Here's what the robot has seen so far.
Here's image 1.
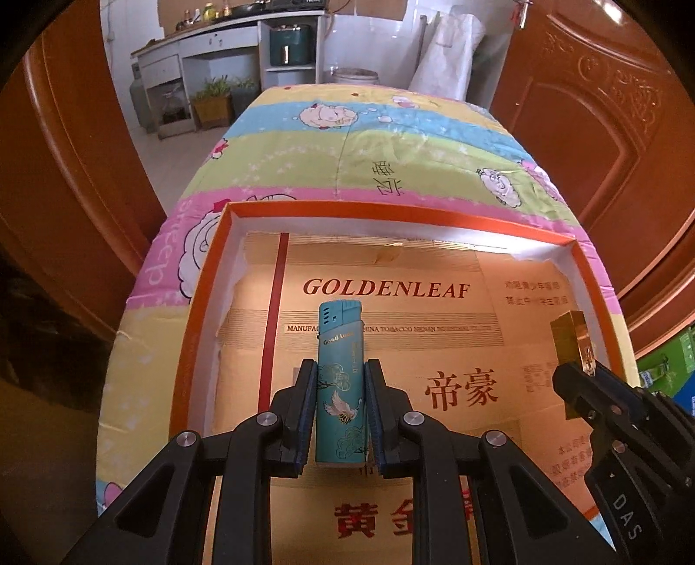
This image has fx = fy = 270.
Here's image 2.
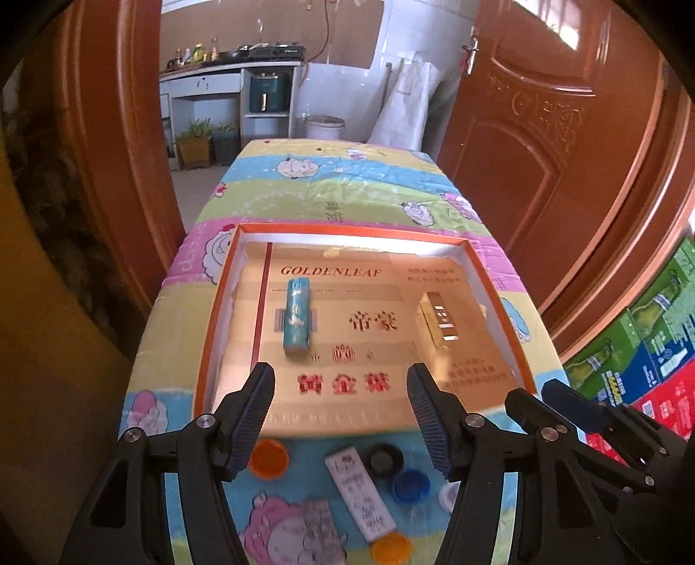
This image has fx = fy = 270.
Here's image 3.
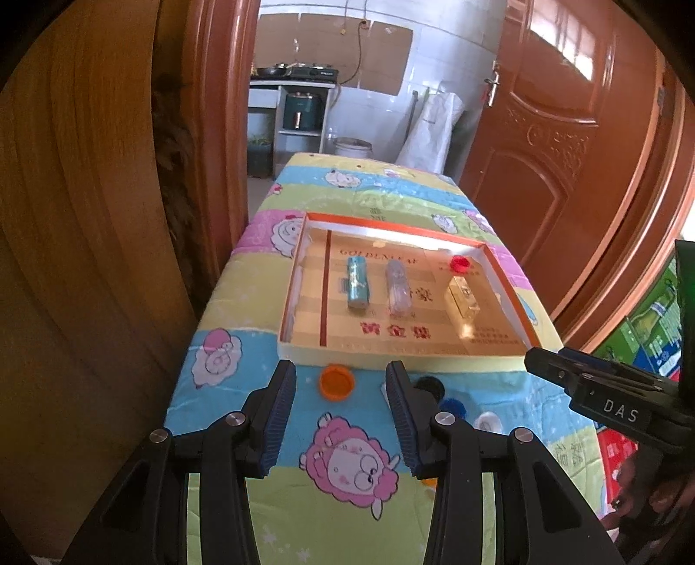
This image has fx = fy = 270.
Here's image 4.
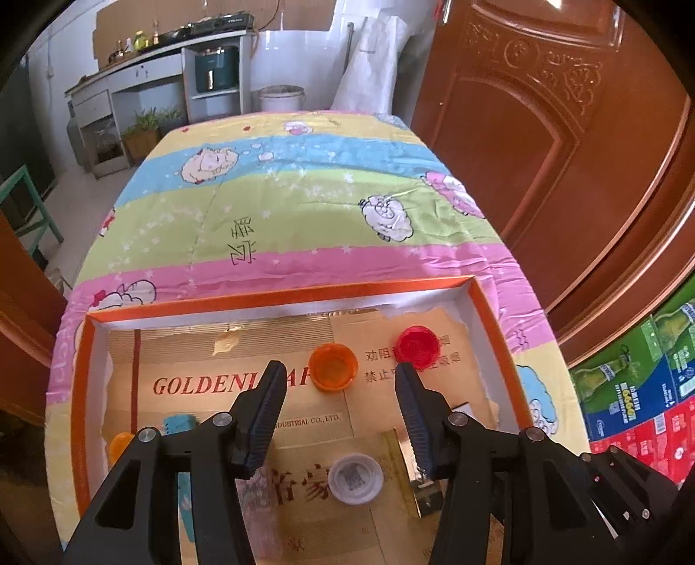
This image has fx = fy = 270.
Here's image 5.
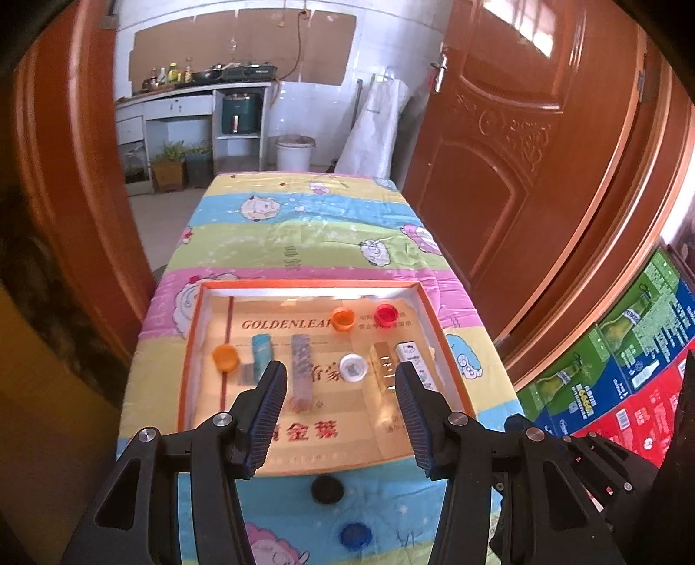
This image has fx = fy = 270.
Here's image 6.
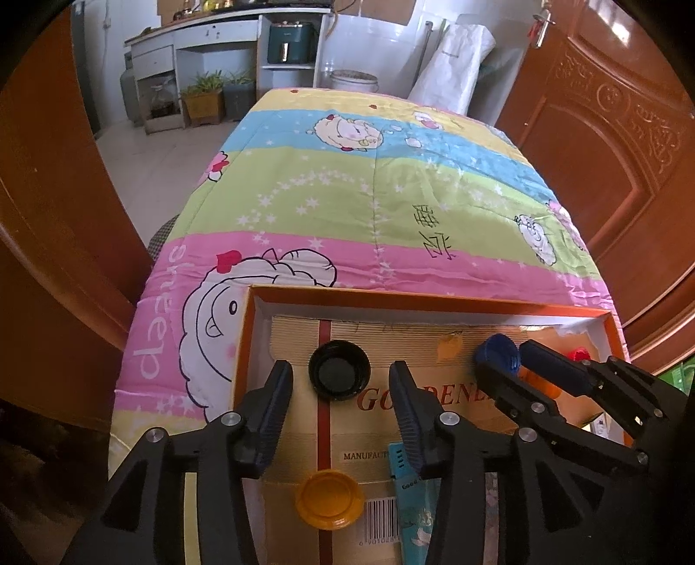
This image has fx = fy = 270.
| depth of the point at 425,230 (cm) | 20 |
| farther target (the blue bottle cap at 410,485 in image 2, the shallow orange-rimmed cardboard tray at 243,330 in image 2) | shallow orange-rimmed cardboard tray |
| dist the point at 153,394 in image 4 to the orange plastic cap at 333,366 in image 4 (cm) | 13 |
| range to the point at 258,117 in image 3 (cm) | 158 |
